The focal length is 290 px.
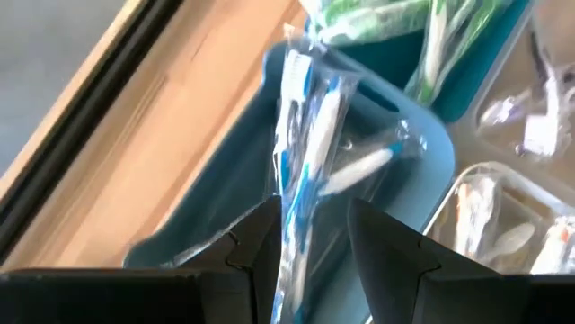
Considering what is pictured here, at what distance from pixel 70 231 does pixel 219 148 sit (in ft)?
0.547

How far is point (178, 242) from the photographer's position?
0.208 meters

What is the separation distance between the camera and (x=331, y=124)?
0.191 m

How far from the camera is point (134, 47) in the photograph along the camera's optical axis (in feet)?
0.834

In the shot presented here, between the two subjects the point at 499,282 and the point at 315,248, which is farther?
the point at 315,248

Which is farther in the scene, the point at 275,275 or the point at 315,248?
the point at 315,248

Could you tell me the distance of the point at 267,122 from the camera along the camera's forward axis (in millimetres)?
237

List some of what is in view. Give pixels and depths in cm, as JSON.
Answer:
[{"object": "blue-grey bin", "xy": [437, 162], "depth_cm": 19.3}]

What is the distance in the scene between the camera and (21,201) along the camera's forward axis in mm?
245

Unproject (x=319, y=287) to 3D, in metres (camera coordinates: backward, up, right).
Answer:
(-0.235, -0.100, 0.024)

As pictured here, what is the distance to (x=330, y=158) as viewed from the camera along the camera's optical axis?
0.198 meters

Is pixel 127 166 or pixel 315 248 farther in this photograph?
pixel 127 166

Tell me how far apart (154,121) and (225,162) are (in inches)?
3.72

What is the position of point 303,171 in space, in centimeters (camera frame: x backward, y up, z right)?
(-19.7, -0.5, 0.9)

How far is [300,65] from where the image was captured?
182 mm

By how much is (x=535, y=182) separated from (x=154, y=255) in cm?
25.0

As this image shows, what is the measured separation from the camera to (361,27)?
180mm

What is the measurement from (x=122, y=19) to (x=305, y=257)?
0.839 ft
